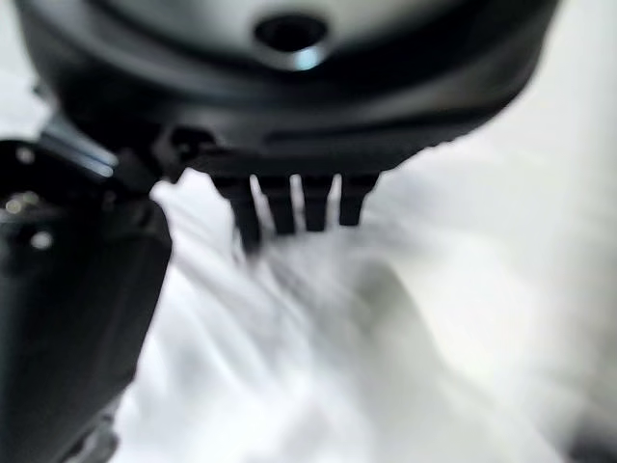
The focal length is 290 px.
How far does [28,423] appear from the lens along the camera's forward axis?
0.06m

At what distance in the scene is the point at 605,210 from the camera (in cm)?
18.3

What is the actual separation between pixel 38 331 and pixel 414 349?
0.17m

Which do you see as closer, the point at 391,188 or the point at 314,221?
the point at 314,221

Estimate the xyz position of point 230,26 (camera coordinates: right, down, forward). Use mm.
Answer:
(-11, -32, 43)

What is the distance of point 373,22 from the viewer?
4.4 centimetres

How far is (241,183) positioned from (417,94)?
0.247 feet

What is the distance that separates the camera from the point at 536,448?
15.2 centimetres

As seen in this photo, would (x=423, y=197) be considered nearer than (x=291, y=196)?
No

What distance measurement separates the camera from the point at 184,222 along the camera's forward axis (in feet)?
0.62

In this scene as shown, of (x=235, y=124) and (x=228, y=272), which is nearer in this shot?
(x=235, y=124)

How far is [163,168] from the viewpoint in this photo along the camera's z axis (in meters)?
0.07

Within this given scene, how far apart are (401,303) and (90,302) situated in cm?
16.3

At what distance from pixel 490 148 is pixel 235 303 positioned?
0.23m

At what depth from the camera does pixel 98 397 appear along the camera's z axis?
75 mm

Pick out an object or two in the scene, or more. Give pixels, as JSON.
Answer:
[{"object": "white cloth", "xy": [386, 328]}]

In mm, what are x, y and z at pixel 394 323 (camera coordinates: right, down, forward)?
(54, 51, 181)

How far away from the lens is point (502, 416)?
0.15m
